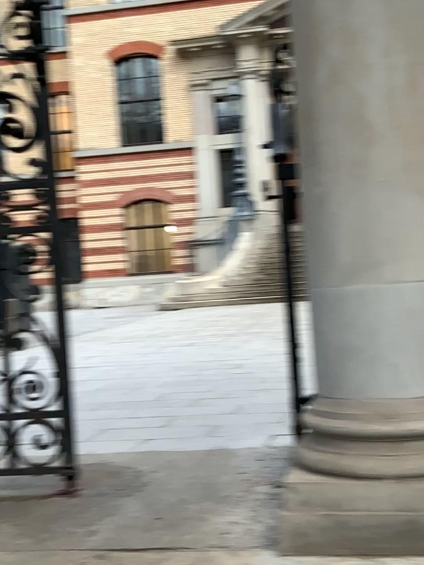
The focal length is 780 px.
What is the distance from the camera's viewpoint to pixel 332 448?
1.97m

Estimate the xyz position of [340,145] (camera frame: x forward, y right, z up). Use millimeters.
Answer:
(1974, 327, 350)

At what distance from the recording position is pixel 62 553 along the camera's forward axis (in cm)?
204

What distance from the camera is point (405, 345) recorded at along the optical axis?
1.95m

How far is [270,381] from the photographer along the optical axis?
4.69 meters

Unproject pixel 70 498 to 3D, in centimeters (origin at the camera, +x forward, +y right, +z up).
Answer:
(259, -47, -72)

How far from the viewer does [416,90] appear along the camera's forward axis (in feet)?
6.47

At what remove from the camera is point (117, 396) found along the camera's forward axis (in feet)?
15.1

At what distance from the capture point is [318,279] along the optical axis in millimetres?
2023

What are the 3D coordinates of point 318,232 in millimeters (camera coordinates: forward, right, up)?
(2016, 277, 130)

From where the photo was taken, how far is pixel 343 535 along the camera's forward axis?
187 cm

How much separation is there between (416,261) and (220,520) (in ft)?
3.05

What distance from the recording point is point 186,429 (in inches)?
148
